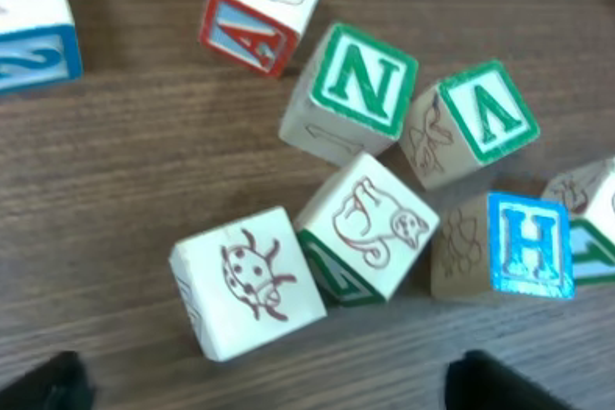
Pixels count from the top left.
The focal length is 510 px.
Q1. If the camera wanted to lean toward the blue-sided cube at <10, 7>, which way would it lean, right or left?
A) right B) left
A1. B

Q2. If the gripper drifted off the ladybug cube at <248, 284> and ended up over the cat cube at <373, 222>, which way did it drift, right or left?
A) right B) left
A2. A

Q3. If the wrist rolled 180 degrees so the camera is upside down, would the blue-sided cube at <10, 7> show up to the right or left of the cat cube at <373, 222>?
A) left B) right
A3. B

